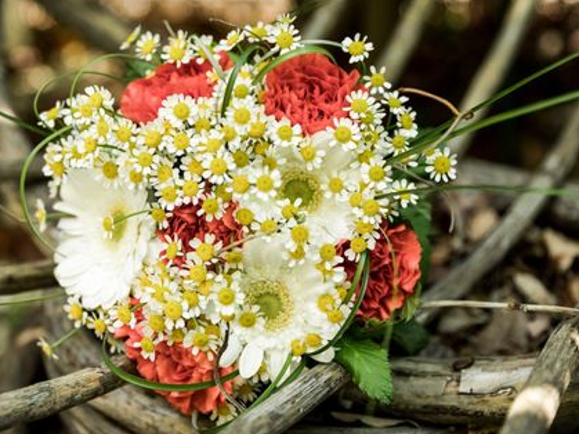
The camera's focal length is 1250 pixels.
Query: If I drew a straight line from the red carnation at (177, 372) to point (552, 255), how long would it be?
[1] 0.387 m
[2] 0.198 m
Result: 1
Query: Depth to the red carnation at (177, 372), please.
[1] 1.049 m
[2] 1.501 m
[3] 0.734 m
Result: 3
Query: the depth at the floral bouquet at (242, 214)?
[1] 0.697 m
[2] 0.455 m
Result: 1
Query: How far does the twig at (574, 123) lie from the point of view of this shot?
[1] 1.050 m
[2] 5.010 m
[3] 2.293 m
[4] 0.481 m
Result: 1
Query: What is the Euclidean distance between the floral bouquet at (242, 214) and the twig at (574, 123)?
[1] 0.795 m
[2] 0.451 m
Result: 2
